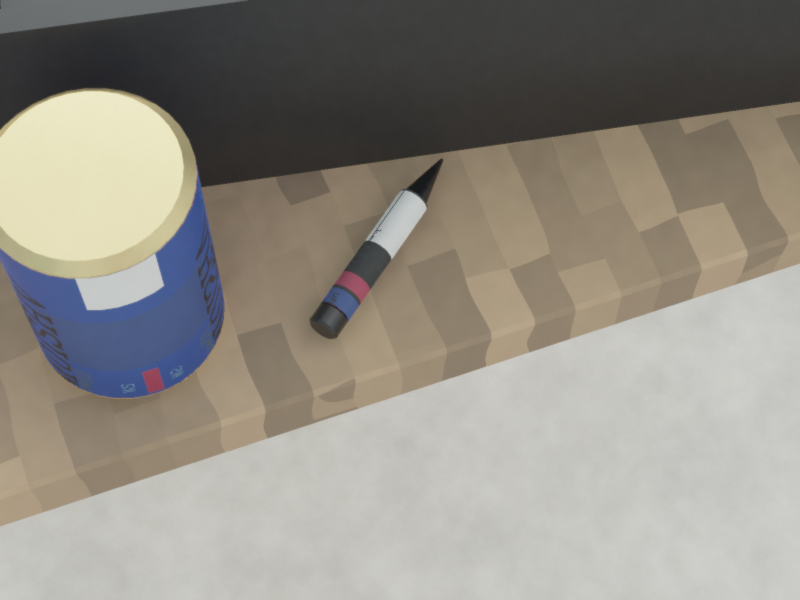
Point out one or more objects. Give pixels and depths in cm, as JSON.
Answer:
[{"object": "can", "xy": [109, 241], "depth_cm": 53.5}]

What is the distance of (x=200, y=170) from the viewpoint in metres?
0.660

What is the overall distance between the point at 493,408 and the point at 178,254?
3.643 feet

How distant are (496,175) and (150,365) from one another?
0.552ft

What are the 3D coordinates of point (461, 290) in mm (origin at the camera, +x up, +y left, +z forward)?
(4, -25, 651)

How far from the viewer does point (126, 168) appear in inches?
21.56

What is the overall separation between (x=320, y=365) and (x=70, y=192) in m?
0.136

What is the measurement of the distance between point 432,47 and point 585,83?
0.243 feet

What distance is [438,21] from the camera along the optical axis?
596mm

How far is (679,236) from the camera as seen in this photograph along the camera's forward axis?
66.2 centimetres

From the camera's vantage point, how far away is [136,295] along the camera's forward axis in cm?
55.4

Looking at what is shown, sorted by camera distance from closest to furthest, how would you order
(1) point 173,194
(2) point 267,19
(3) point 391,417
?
(1) point 173,194 < (2) point 267,19 < (3) point 391,417

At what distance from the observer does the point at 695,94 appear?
2.205 feet

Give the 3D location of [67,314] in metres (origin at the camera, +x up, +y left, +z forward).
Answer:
(-0.005, 0.114, 0.561)

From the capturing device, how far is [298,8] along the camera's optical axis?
1.888 feet

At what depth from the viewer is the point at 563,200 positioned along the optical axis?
0.670 metres

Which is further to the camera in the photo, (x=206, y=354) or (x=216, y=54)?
(x=206, y=354)

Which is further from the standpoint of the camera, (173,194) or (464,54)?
(464,54)
